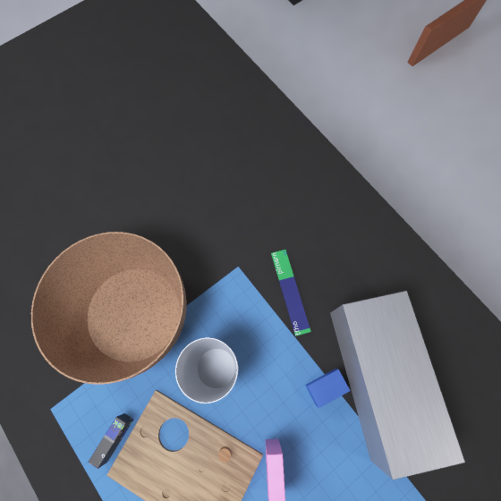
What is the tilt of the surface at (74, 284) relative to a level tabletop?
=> roughly 74°
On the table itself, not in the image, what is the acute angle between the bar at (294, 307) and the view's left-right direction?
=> roughly 75°
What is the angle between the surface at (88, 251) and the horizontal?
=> roughly 82°
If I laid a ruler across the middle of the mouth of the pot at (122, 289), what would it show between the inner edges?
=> roughly 23 centimetres
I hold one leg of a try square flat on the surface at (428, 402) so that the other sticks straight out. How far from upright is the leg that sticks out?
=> roughly 0°
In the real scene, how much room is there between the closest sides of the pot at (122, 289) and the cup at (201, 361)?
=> roughly 2 centimetres
